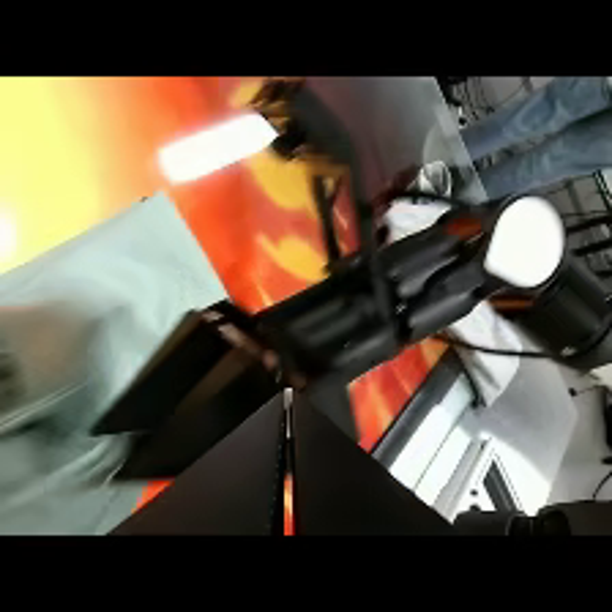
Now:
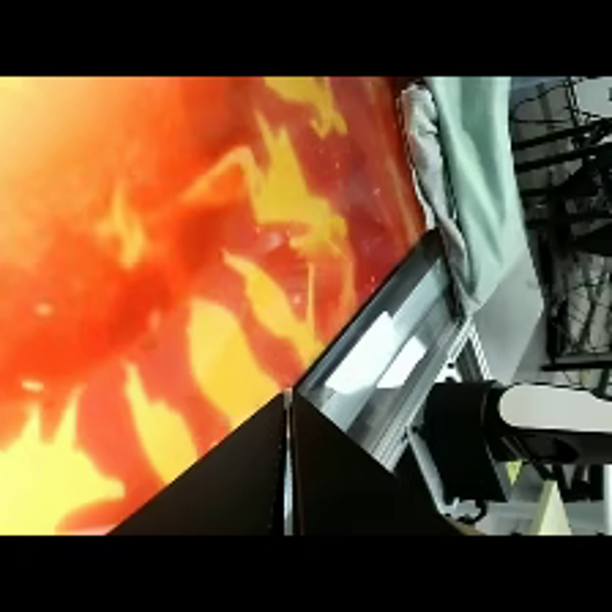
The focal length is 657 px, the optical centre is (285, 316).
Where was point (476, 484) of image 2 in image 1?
out of view
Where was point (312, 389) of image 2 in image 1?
hidden
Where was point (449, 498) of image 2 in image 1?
out of view
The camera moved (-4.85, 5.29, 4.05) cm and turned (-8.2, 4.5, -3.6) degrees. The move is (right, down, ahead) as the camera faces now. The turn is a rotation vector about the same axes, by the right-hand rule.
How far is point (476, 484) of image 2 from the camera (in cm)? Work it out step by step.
Match in image 1: out of view, so can't triangulate
Depth by eye ≈ 74.9 cm
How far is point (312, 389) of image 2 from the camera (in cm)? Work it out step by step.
Match in image 1: hidden, so can't triangulate
Depth by eye ≈ 64.1 cm
